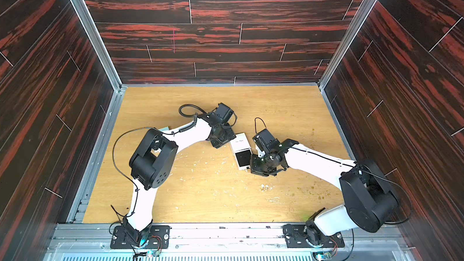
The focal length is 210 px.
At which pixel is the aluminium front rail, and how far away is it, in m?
(231, 242), 0.749 m
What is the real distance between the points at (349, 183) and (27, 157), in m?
0.89
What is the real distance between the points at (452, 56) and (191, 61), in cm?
92.8
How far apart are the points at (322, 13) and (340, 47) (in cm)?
22.3
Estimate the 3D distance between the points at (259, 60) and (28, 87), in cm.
94.7
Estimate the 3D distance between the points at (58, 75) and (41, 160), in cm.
30.2
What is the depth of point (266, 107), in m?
1.14
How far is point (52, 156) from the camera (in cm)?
74.7
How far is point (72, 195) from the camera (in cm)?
86.5
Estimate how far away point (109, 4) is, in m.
0.89
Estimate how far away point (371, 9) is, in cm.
88.2
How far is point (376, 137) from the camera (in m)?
0.86
